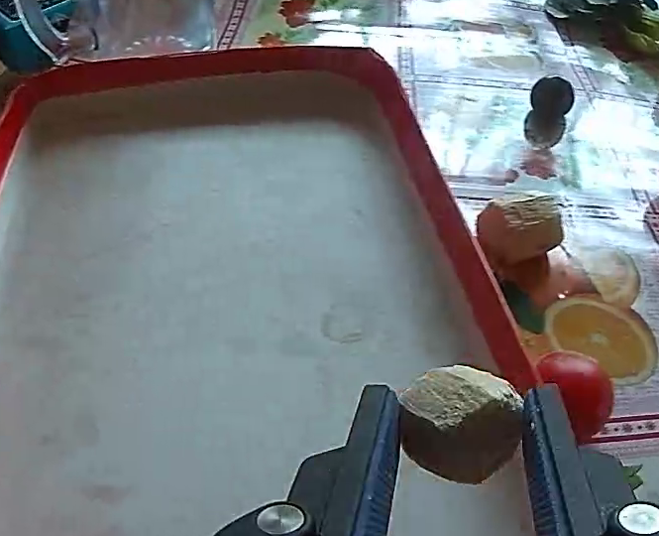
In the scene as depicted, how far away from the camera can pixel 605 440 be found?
19.4cm

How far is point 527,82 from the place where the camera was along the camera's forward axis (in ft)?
1.218

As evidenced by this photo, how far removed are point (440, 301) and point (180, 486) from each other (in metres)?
0.120

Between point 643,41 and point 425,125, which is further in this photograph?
point 643,41

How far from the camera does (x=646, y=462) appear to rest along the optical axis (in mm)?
186

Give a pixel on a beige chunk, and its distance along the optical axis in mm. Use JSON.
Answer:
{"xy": [462, 423], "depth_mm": 117}

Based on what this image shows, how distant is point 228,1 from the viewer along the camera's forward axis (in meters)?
0.424

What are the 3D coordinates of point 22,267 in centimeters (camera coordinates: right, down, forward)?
(-13.6, 0.1, 24.5)

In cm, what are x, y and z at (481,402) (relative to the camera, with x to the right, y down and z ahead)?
(3.0, 2.7, 11.8)

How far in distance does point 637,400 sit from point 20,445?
8.85 inches

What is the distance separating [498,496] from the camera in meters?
0.179

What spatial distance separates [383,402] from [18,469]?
14.1 centimetres

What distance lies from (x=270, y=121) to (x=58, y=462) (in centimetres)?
20.5

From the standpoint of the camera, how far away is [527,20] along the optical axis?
0.430 metres

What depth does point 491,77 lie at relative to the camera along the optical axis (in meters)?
0.373

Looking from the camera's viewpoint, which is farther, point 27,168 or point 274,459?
point 27,168

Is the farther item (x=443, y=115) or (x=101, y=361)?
(x=443, y=115)

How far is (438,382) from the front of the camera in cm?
12.4
